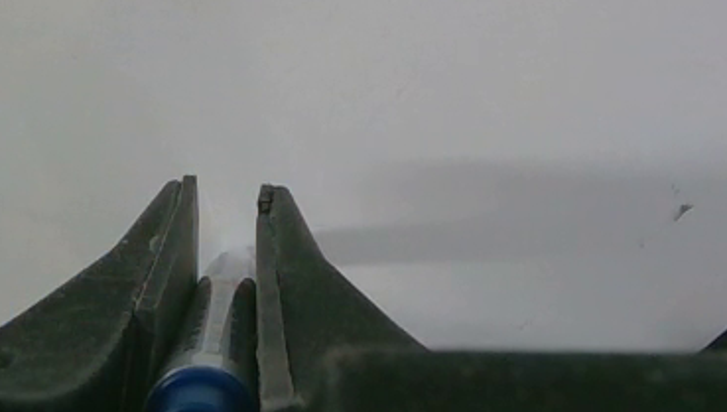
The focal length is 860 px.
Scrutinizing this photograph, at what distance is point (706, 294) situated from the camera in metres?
0.230

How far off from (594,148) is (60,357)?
16.0 centimetres

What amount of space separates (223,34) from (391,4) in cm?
3.8

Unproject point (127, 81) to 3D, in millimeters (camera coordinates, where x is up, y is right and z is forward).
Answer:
(27, -52, 183)

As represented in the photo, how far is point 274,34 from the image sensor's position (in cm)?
18.7

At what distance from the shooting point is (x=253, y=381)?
8.5 centimetres

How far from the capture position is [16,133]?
18.1 cm

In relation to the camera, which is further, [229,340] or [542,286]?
[542,286]

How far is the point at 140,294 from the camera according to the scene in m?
0.095

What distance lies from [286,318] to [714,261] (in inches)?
6.55

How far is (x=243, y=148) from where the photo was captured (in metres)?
0.193

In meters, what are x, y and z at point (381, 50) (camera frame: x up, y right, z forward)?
(0.035, 0.004, 0.193)

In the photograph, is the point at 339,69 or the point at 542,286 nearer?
the point at 339,69

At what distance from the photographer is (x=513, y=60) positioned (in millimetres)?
201

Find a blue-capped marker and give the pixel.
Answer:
(203, 407)

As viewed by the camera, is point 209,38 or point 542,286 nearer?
point 209,38

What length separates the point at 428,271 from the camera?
0.693 feet

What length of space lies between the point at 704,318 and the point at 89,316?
184mm
